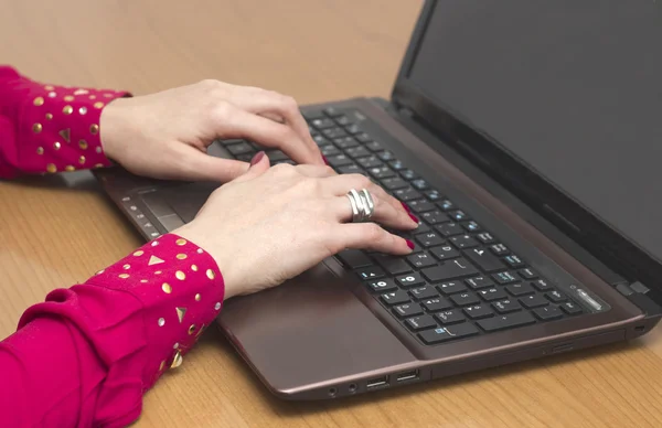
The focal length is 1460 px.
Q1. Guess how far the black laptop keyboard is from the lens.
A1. Maybe 104.1 centimeters.

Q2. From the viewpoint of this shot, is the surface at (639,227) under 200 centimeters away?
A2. Yep.

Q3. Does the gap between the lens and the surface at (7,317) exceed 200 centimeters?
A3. Nope.

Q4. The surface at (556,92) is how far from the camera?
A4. I'd say 112.7 centimeters.

